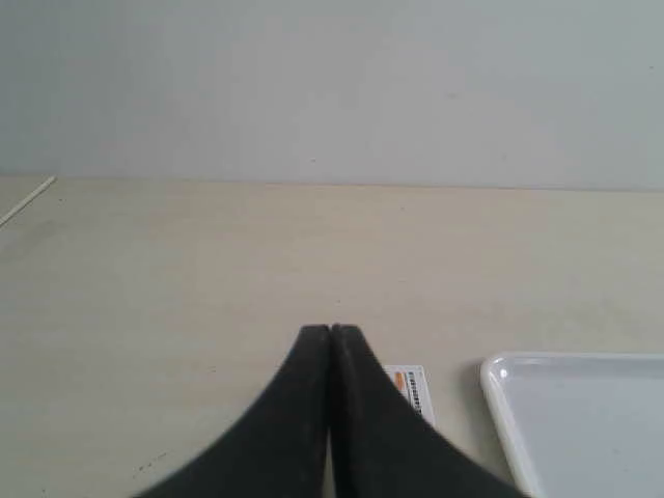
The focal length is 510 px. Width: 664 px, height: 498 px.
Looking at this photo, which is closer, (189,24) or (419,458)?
(419,458)

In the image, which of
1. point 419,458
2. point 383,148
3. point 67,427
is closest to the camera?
point 419,458

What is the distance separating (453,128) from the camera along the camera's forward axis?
0.678 meters

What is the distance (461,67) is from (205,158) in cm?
35.0

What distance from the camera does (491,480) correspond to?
62 millimetres

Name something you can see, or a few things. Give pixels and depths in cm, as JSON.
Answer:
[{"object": "medicine box", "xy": [414, 388], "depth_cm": 38.0}]

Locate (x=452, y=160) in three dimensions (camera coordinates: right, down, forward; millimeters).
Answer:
(169, -90, 702)

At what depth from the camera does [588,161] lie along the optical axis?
0.708 meters

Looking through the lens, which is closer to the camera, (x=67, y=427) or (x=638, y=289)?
(x=67, y=427)

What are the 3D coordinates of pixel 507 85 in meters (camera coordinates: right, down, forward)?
(0.225, -0.177, 0.650)

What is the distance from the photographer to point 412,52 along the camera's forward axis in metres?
0.624

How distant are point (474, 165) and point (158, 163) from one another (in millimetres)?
432

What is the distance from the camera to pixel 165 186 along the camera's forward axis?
689 millimetres

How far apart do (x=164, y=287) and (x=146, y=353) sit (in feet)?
0.292

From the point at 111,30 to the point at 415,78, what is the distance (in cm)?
36.7

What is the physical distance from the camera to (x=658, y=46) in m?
0.629

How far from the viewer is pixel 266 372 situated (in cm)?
39.0

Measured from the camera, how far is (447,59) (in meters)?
0.630
